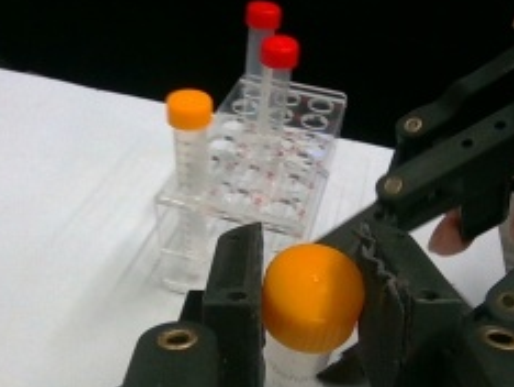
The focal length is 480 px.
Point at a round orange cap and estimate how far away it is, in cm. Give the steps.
Location: (190, 104)
Edge pixels: (168, 108), (211, 108)
Size in pixels = 211 - 168 = 43 px
Actual size ≈ 2.0 cm
Depth = focal length · actual size / size in pixels = 480 · 2.0 / 43 = 22.3 cm
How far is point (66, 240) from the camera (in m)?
0.32
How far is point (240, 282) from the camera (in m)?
0.08
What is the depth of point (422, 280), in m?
0.08
